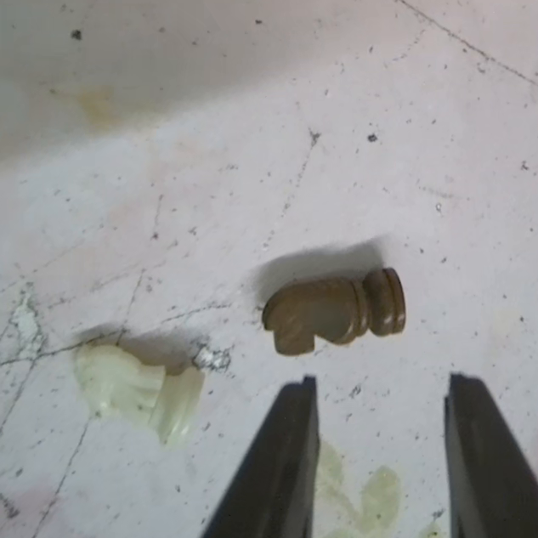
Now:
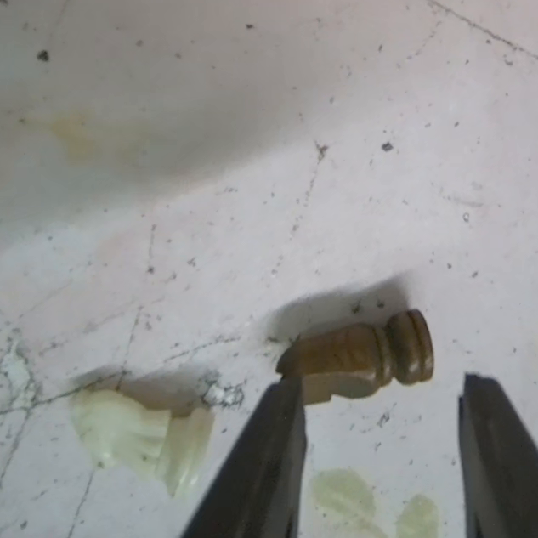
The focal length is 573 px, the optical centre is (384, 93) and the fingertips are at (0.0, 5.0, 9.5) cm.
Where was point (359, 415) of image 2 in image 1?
[334, 385]
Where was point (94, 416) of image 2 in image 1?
[96, 368]
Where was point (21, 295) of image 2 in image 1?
[37, 251]
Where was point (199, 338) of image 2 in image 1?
[194, 303]
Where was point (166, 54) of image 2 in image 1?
[183, 41]
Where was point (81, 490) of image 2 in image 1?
[75, 442]
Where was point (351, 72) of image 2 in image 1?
[344, 69]
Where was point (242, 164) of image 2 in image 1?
[243, 144]
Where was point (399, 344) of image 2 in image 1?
[375, 298]
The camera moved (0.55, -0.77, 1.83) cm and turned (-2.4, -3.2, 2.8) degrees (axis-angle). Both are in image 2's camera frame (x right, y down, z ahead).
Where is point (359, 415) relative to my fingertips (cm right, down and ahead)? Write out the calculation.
Same point in image 1: (334, 385)
Lens distortion: small
Without the rotation = (334, 385) rotated by (2.4, 3.2, -2.8) degrees = (380, 356)
Parallax in y = 356 - 415 = -59 px
Pixels from centre = 356 - 93 = 263 px
Depth = (focal length × move down - pixels from centre × move ahead) / parallax = (573 × (-0.77) - 263 × 1.83) / (-59) = (-441.21 - 481.29) / (-59) = -922.5 / (-59) = 15.6 cm
Right of the camera ≈ -0.7 cm
Down from the camera ≈ 8.2 cm
Offset = (right, down, depth) - fingertips = (-0.7, 8.2, 15.6) - (0.0, 5.0, 9.5) = (-0.7, 3.2, 6.1) cm
Would the fingertips close on that exact spot? no
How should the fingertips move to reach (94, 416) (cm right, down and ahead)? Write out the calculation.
Same point in image 1: (96, 368)
Lens distortion: small
Without the rotation = (96, 368) rotated by (2.4, 3.2, -2.8) degrees = (152, 345)
Parallax in y = 345 - 416 = -71 px
Pixels from centre = 345 - 93 = 252 px
Depth = (focal length × move down - pixels from centre × move ahead) / parallax = (573 × (-0.77) - 252 × 1.83) / (-71) = (-441.21 - 461.16) / (-71) = -902.37 / (-71) = 12.7 cm
Right of the camera ≈ -6.4 cm
Down from the camera ≈ 6.7 cm
Offset = (right, down, depth) - fingertips = (-6.4, 6.7, 12.7) - (0.0, 5.0, 9.5) = (-6.4, 1.7, 3.2) cm
Would the fingertips close on that exact spot? no
